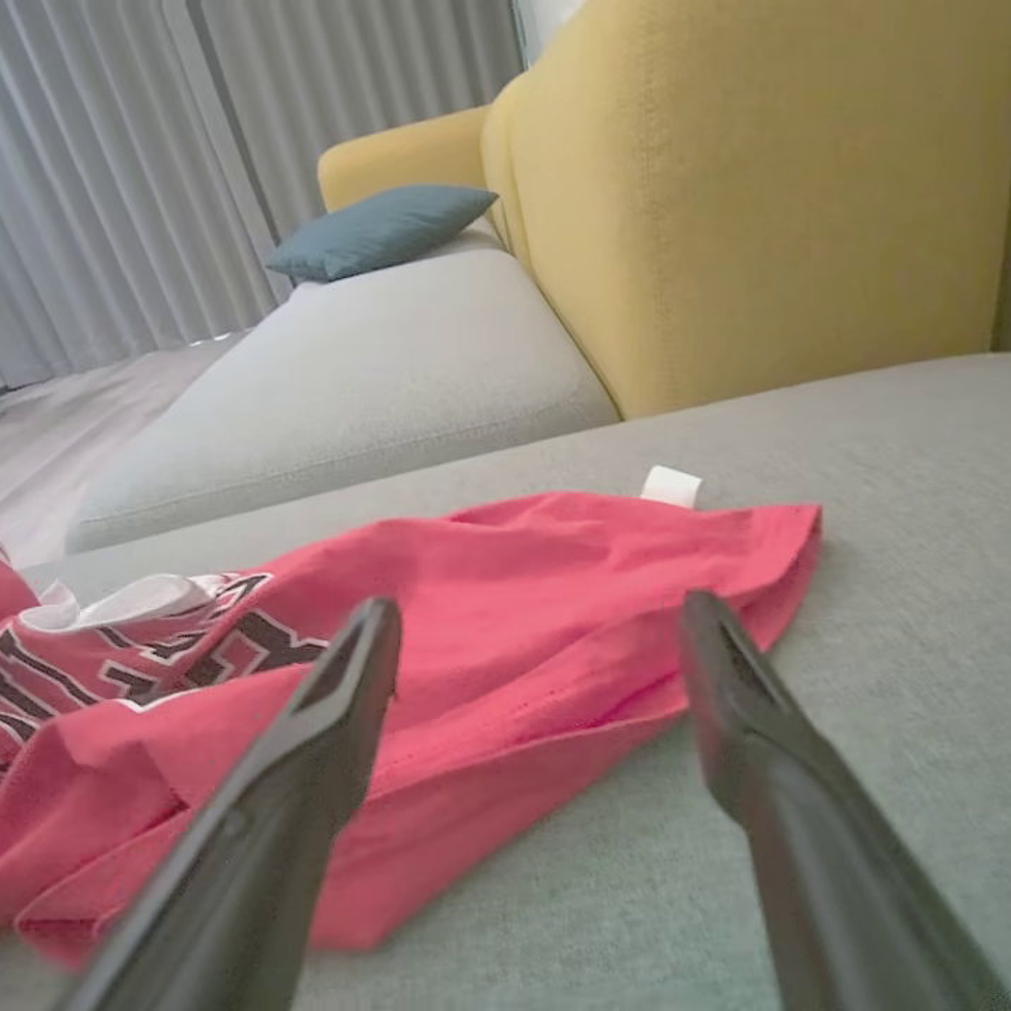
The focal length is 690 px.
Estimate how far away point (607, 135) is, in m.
0.526
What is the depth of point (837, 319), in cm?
55.1
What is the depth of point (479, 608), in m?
0.280
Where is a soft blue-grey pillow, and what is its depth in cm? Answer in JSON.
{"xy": [407, 219], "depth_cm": 162.4}
